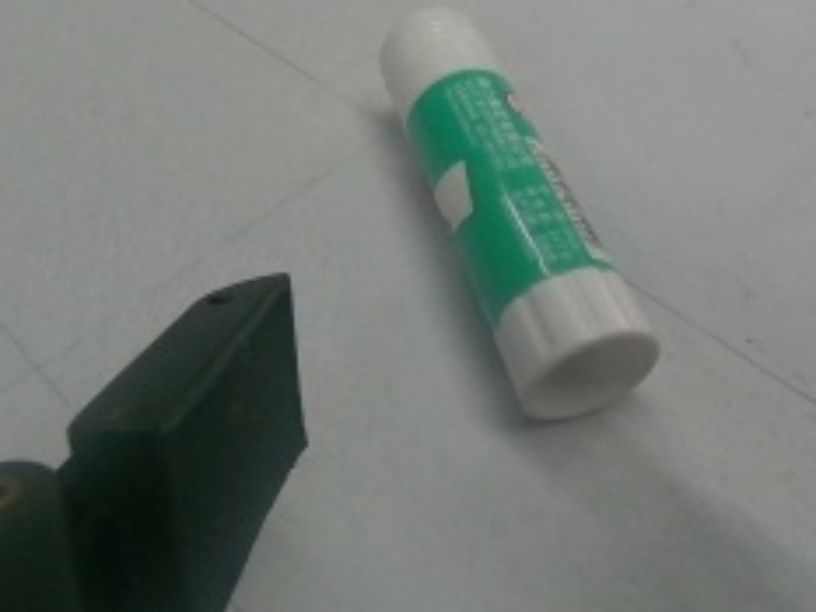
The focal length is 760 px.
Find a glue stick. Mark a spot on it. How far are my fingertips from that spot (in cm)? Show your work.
Where the fingertips would meet: at (559, 323), depth ≈ 11.2 cm
Glue stick: at (516, 232), depth ≈ 13.5 cm
Ahead = object depth - fingertip depth = 13.5 - 11.2 = 2.3 cm
Right of the fingertips ≈ -0.6 cm
Down from the fingertips ≈ -1.5 cm
Straight-line distance = sqrt(ahead^2 + right^2 + down^2) = sqrt(2.3^2 + (-0.6)^2 + (-1.5)^2) = 2.8 cm
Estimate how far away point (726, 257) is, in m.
0.164
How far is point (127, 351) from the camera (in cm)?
14.9
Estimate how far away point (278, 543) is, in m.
0.127
